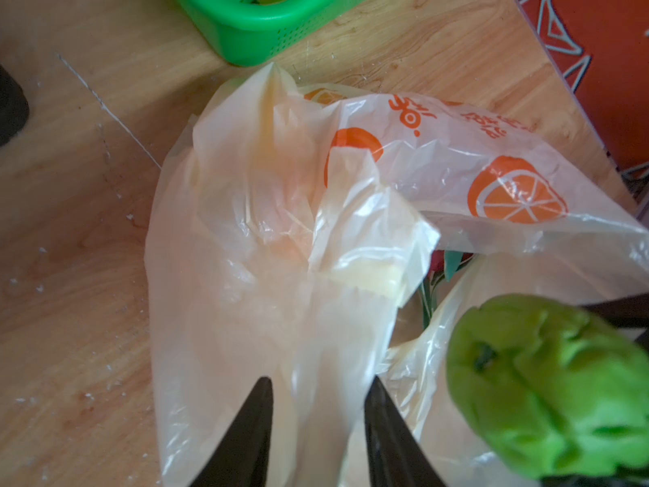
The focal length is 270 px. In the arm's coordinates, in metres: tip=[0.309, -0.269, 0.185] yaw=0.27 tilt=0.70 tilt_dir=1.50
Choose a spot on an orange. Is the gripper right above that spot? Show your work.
Orange: pixel (511, 195)
Going straight down, the gripper lands at: (263, 328)
Error right in the picture ~ 0.134 m
Error up in the picture ~ 0.085 m
Picture right, in the arm's axes = (cos(yaw), sin(yaw)) = (cos(0.27), sin(0.27)) = (0.964, 0.267)
Picture up, in the arm's axes = (-sin(yaw), cos(yaw)) = (-0.267, 0.964)
Move = error right * picture right + error up * picture up = 0.134 * (0.964, 0.267) + 0.085 * (-0.267, 0.964) = (0.106, 0.118) m
Goal = tip + move = (0.309, -0.269) + (0.106, 0.118) = (0.415, -0.151) m
Distance to move = sqrt(0.106**2 + 0.118**2) = 0.159 m
Lined up (within 0.02 m)? 0.159 >= 0.02, so no
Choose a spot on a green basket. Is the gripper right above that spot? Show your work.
Green basket: pixel (225, 22)
Going straight down, the gripper lands at: (263, 328)
Error right in the picture ~ -0.043 m
Error up in the picture ~ 0.199 m
Picture right, in the arm's axes = (cos(yaw), sin(yaw)) = (cos(0.27), sin(0.27)) = (0.964, 0.267)
Picture up, in the arm's axes = (-sin(yaw), cos(yaw)) = (-0.267, 0.964)
Move = error right * picture right + error up * picture up = -0.043 * (0.964, 0.267) + 0.199 * (-0.267, 0.964) = (-0.095, 0.180) m
Goal = tip + move = (0.309, -0.269) + (-0.095, 0.180) = (0.214, -0.089) m
Distance to move = sqrt((-0.095)**2 + 0.180**2) = 0.204 m
Lined up (within 0.02 m)? 0.204 >= 0.02, so no
